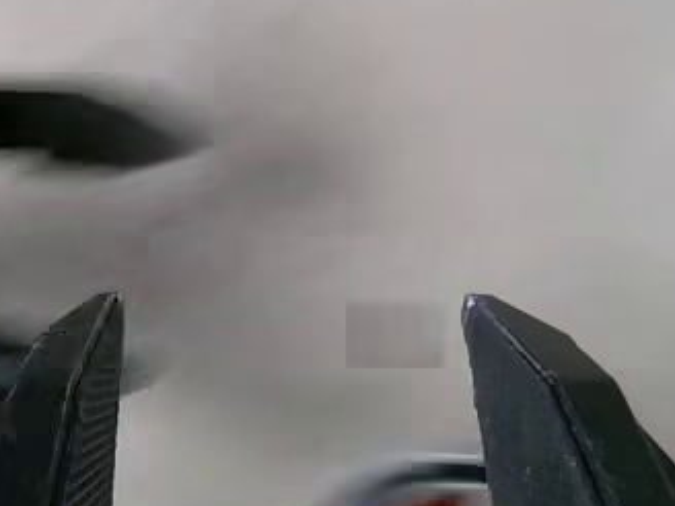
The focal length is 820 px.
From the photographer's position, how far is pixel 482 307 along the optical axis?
105mm

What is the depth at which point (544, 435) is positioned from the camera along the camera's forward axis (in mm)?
85

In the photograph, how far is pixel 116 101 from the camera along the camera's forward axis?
19.5 cm

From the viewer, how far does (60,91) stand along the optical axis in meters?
0.193

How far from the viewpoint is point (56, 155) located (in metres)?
0.195

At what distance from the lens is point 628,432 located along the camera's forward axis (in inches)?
3.18

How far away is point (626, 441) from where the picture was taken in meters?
0.080

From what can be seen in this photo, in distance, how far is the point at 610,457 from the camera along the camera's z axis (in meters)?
0.078

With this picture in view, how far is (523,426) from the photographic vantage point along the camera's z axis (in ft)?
0.294
